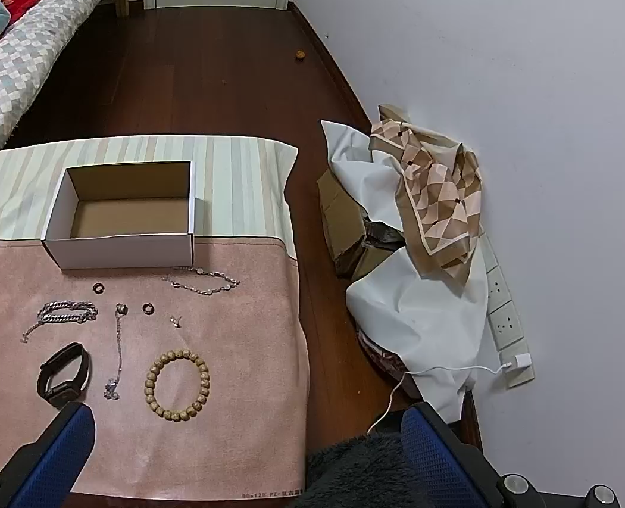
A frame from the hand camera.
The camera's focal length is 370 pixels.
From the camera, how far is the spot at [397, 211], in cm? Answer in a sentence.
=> From the viewpoint of this photo, the spot at [397, 211] is 93.0 centimeters away.
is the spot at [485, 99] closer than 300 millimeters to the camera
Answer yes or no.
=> No.
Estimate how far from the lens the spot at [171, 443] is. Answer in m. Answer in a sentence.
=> The camera is separated from the spot at [171, 443] by 0.323 meters.
